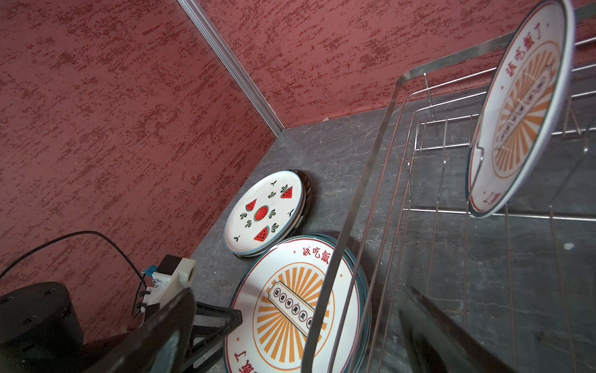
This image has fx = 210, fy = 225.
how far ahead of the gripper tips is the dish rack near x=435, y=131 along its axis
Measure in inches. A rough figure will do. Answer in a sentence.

The gripper's remaining advance to be level with the dish rack near x=435, y=131 is 12 inches.

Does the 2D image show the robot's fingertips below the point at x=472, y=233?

Yes.

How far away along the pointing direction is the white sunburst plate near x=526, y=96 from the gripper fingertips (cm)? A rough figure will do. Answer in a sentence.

Along the tool axis, the white sunburst plate near x=526, y=96 sits beyond the tool tip by 12 centimeters.

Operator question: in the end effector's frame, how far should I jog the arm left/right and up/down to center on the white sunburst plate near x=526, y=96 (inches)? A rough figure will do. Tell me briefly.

It's 8 inches to the right and 3 inches up.

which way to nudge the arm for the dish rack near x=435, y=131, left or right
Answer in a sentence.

Measured against the claw, the dish rack near x=435, y=131 lies right.

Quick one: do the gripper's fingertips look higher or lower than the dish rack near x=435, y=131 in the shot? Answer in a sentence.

The gripper's fingertips are lower in the shot.

